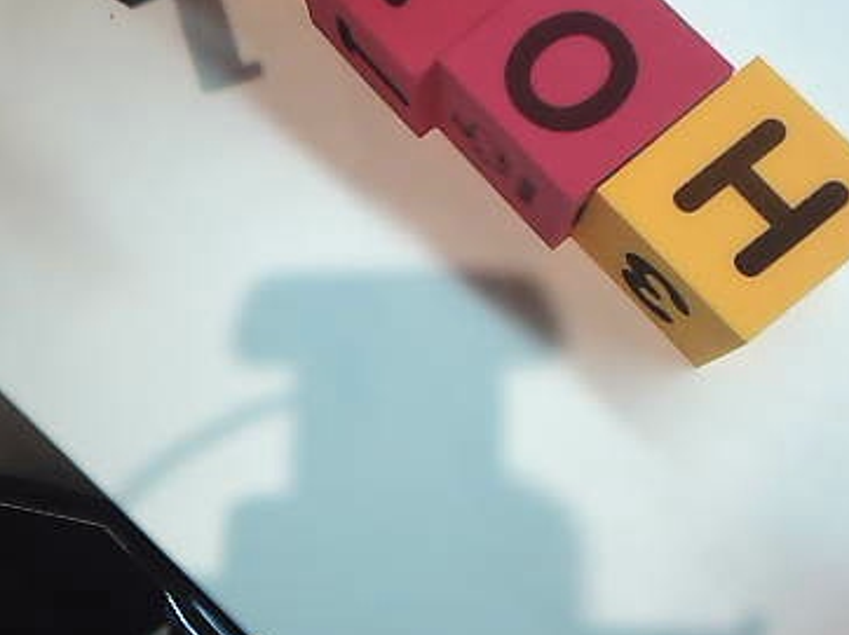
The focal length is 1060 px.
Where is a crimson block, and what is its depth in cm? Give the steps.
Pixel: (585, 66)
Opposite edges: (497, 11), (637, 153)
Size in pixels = sqrt((637 - 497)^2 + (153 - 11)^2) = 199 px
Actual size ≈ 4.9 cm
Distance from the camera = focal length * actual size / size in pixels = 1060 * 4.9 / 199 = 26.1 cm
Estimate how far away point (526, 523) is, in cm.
29.2
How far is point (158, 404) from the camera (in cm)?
31.3
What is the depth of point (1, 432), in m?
1.08
